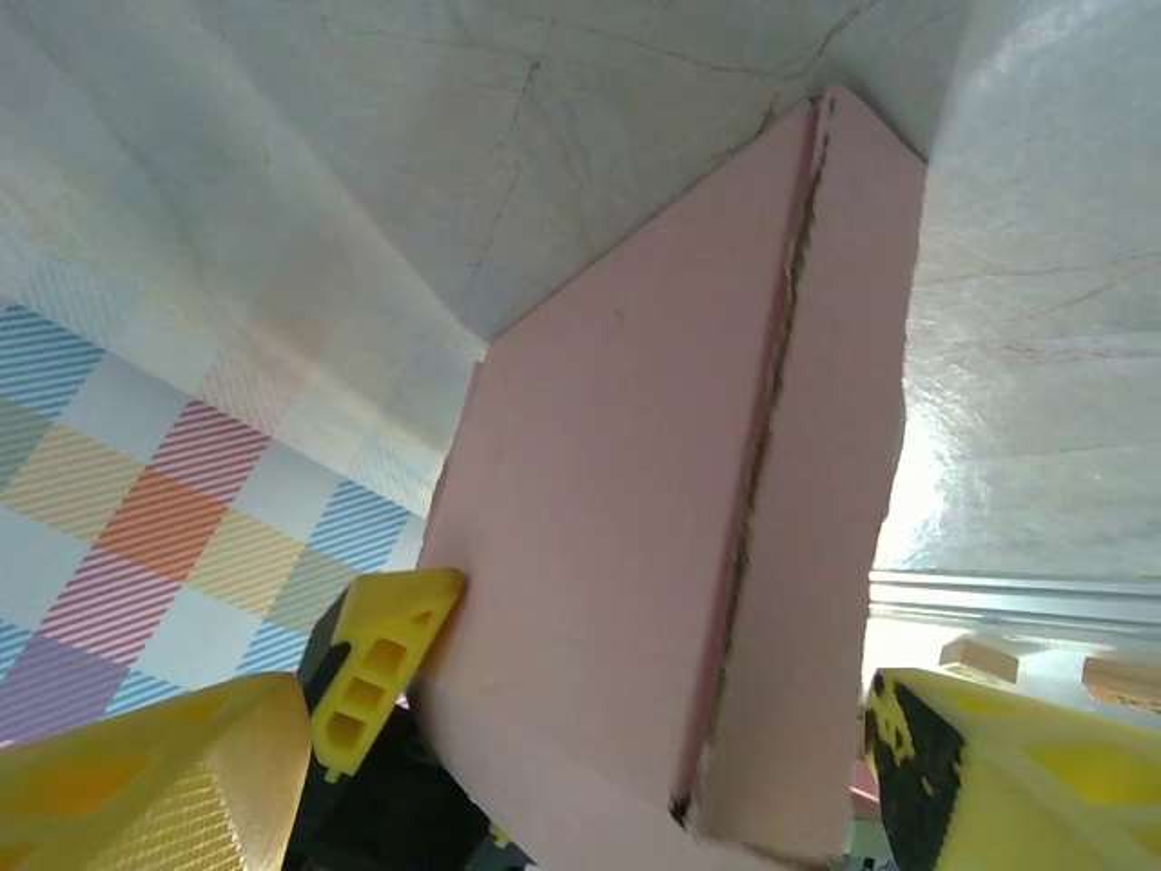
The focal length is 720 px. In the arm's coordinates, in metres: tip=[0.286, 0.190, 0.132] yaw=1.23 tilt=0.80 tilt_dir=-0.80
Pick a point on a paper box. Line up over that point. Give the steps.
Paper box: pixel (659, 508)
Going straight down, the gripper lands at: (770, 252)
Error right in the picture: about -0.001 m
Error up in the picture: about -0.023 m
Picture right, in the arm's axes = (cos(yaw), sin(yaw)) = (cos(1.23), sin(1.23)) = (0.334, 0.942)
Picture up, in the arm's axes = (-sin(yaw), cos(yaw)) = (-0.942, 0.334)
Move = error right * picture right + error up * picture up = -0.001 * (0.334, 0.942) + (-0.023) * (-0.942, 0.334) = (0.021, -0.009) m
Goal = tip + move = (0.286, 0.190) + (0.021, -0.009) = (0.307, 0.181) m
Distance to move = sqrt(0.021^2 + (-0.009)^2) = 0.023 m
Already lined up (within 0.02 m)? 0.023 >= 0.02, so no
